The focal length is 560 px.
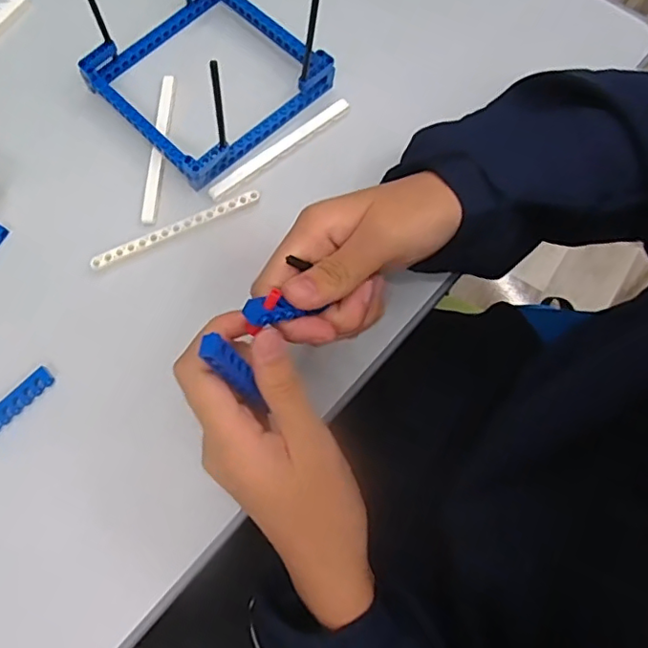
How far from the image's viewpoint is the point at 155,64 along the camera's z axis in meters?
0.390

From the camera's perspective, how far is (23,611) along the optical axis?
1.156 feet

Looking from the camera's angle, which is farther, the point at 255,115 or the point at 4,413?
the point at 255,115

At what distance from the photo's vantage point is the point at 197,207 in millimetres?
366

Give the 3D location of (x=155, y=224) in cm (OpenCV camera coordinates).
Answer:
(-11.4, -6.8, 36.1)

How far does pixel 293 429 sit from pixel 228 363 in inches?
1.65

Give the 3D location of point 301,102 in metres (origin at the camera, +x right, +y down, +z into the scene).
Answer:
(-0.017, -0.156, 0.383)

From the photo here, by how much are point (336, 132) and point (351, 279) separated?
181 mm

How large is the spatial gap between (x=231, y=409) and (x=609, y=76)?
332mm

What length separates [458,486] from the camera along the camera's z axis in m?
0.378

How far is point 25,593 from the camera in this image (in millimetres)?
356

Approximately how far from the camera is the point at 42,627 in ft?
1.153

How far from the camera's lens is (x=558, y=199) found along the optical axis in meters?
0.306

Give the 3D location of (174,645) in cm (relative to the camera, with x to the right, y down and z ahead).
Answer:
(-11.6, 23.9, 44.0)

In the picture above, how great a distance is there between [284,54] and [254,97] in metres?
0.044

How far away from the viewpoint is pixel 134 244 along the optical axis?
1.152ft

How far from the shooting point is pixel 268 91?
1.255ft

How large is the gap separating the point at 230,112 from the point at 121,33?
13.6 cm

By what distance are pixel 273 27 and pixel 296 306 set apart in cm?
24.7
